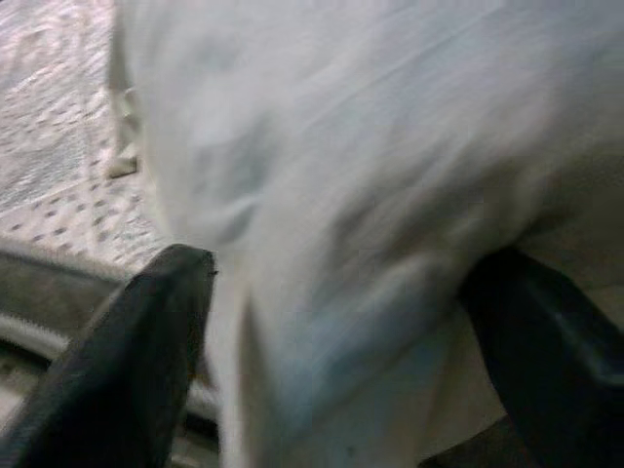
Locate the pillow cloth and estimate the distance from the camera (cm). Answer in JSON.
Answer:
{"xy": [371, 196], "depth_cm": 7.1}

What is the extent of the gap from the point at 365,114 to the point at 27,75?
53.5cm

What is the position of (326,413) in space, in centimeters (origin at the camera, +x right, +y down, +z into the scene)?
(0.3, 4.4, 9.4)

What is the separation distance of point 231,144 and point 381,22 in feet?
0.152

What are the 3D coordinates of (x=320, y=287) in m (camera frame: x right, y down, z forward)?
(0.002, 0.011, 0.079)

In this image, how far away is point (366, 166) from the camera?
71 millimetres

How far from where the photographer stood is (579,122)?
2.52 inches

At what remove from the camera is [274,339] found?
3.58 inches

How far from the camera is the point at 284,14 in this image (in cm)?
8.5

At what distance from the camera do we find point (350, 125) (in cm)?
7.3

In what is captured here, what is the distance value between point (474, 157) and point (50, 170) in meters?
0.340

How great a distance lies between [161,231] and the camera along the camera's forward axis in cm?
23.9

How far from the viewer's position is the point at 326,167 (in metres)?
0.076

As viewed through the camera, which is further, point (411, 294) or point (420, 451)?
point (420, 451)

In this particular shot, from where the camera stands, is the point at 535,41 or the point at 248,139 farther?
the point at 248,139

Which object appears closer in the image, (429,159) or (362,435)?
(429,159)

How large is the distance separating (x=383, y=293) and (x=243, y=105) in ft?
0.181

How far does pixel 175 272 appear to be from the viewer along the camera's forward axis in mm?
77
